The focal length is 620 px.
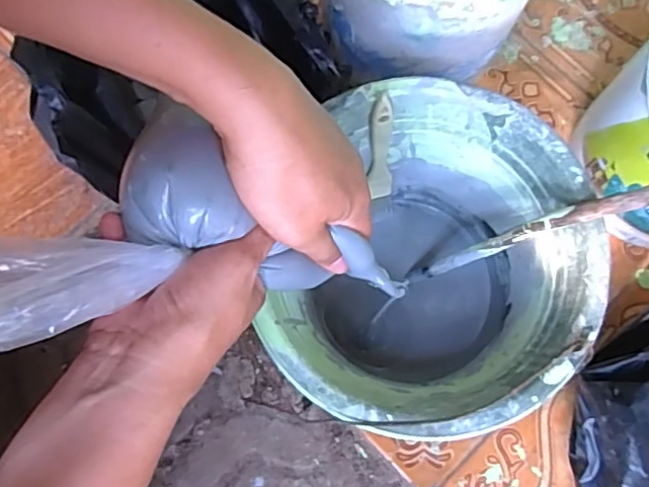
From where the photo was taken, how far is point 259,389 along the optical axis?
23.06 inches

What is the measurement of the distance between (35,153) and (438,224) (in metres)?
0.396

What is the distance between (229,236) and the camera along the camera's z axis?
32.3cm

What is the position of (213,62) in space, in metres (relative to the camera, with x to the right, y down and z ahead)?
(-0.047, -0.076, 0.268)

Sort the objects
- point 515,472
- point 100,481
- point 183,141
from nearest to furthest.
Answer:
point 100,481 → point 183,141 → point 515,472

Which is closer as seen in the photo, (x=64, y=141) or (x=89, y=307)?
(x=89, y=307)

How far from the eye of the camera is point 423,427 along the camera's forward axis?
392 mm

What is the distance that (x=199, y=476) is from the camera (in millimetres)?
563

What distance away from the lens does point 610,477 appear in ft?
1.560

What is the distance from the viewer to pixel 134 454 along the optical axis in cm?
28.0

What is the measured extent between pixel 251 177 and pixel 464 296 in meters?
0.310

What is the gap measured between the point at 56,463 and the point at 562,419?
17.00 inches

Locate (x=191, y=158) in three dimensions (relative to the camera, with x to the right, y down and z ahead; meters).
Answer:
(-0.065, -0.042, 0.312)

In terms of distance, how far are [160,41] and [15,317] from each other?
0.451 feet

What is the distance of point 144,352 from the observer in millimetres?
295

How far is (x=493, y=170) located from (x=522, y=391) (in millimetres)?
181

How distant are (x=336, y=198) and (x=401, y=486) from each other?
0.344m

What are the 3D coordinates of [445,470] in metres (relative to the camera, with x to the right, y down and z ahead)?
(0.107, 0.199, 0.537)

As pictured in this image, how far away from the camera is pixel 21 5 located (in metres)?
0.259

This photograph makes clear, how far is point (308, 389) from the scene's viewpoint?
1.311 feet

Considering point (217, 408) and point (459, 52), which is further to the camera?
point (217, 408)

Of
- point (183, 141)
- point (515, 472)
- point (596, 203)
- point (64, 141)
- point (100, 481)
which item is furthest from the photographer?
point (515, 472)
